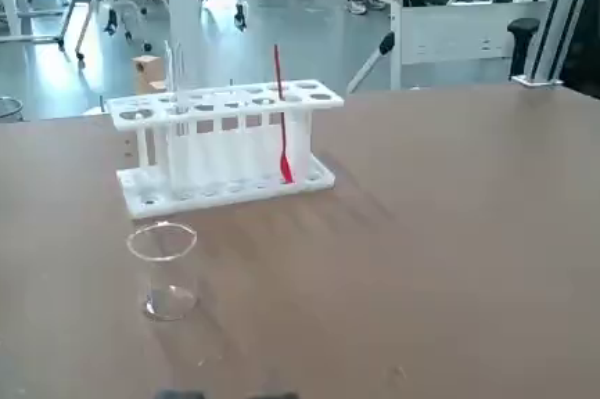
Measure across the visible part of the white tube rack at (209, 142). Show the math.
True size ~ 11.3 cm
Edges: (223, 87), (239, 201)
Size in pixels = sqrt((239 - 223)**2 + (201 - 87)**2) = 115 px
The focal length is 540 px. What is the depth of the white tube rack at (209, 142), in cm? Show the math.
Depth = focal length * true size / size in pixels = 540 * 11.3 / 115 = 53.1 cm
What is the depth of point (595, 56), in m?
1.744
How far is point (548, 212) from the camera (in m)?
0.537
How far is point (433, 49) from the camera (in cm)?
254.5
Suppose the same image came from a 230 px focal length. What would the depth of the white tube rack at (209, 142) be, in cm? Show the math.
Depth = focal length * true size / size in pixels = 230 * 11.3 / 115 = 22.6 cm
